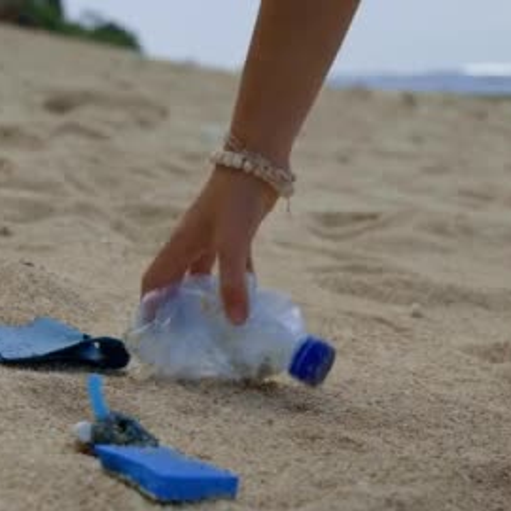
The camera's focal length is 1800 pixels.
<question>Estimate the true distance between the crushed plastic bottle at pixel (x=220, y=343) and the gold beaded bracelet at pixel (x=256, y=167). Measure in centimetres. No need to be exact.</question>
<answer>Just about 14 cm.</answer>
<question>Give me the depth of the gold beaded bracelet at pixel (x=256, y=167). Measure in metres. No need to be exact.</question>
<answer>About 1.28 m.</answer>
